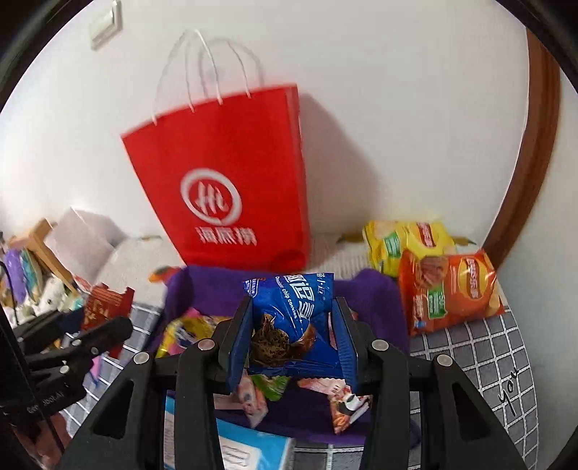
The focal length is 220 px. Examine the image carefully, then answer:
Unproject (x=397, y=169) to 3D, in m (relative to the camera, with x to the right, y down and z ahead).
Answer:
(0.178, -0.131, 0.335)

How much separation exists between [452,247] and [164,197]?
47.2 centimetres

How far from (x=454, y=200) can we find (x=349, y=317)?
0.420 m

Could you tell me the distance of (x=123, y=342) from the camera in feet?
0.377

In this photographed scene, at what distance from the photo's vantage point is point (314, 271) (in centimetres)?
37.1

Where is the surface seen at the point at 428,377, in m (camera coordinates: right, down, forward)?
(0.050, 0.049, 0.061)

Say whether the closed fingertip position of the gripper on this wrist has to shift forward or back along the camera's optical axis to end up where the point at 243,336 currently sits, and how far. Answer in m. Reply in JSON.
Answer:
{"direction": "back", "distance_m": 0.039}

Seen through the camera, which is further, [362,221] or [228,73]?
[362,221]

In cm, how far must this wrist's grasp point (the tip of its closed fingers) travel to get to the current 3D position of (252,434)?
14.4

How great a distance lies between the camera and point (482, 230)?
1.311 ft

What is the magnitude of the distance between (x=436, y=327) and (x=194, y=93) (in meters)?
0.492

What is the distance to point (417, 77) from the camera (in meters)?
0.218

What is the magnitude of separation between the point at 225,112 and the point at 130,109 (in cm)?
26.4

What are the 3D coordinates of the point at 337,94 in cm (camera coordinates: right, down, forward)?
(6.4, -21.8, 26.1)

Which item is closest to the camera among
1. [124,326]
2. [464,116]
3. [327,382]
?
[124,326]

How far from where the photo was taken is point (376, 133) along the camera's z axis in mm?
298

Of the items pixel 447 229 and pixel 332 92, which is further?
pixel 447 229

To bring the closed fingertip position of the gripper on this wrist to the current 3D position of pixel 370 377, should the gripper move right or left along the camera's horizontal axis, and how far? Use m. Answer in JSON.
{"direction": "right", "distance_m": 0.026}

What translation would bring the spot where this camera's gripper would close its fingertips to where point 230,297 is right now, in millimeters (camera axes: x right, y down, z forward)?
(-99, 43, 200)

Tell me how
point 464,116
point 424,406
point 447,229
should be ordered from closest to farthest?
point 424,406 < point 464,116 < point 447,229

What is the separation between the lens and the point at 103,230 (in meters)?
0.471

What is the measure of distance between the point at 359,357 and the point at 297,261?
273mm

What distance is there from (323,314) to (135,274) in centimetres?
45.7

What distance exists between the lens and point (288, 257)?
0.333 metres

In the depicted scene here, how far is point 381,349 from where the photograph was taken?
0.242ft

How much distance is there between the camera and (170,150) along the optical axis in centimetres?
22.0

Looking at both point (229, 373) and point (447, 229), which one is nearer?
point (229, 373)
